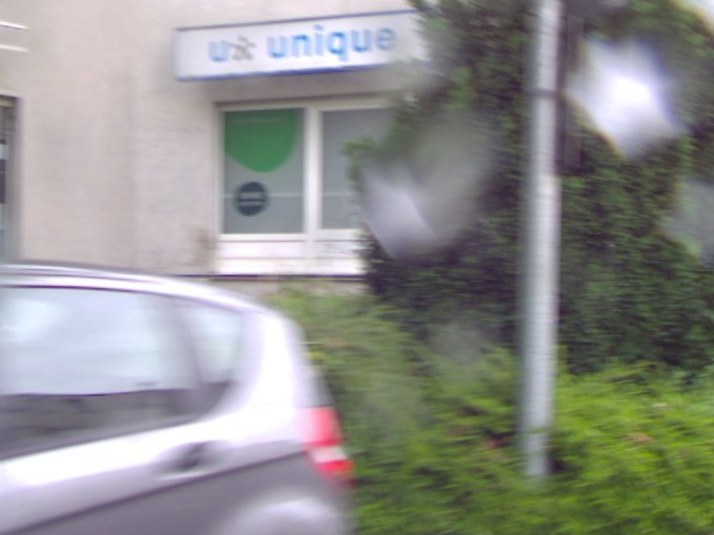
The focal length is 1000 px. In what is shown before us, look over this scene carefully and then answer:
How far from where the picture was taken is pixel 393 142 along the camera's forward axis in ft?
25.9

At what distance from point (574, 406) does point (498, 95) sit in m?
2.25

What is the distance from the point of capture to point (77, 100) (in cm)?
1190

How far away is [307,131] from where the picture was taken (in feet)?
40.1

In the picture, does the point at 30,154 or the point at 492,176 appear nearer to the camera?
the point at 492,176

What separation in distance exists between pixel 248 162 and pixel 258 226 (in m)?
0.77

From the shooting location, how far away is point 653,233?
6649mm

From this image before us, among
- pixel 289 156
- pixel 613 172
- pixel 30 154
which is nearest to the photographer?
pixel 613 172

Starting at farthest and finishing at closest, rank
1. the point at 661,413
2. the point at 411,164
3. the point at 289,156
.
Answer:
the point at 289,156 → the point at 411,164 → the point at 661,413

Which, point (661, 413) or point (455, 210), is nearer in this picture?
point (661, 413)

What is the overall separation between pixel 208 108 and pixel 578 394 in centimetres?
758

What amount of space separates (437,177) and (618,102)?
125cm

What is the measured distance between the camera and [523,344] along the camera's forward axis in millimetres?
5791

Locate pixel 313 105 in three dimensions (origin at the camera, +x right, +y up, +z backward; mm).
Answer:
(-544, 1891, -12259)

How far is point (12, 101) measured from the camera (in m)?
11.5

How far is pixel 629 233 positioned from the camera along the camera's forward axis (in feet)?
21.7

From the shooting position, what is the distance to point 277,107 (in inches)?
487

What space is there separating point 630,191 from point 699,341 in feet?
3.69

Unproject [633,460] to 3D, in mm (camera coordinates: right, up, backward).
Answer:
(1420, -970, -5398)

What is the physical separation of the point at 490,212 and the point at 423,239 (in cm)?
51

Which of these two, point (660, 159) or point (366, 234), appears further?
point (366, 234)

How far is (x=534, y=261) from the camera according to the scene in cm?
563

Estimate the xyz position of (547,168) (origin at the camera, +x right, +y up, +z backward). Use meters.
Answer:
(1.02, 0.52, -5.66)
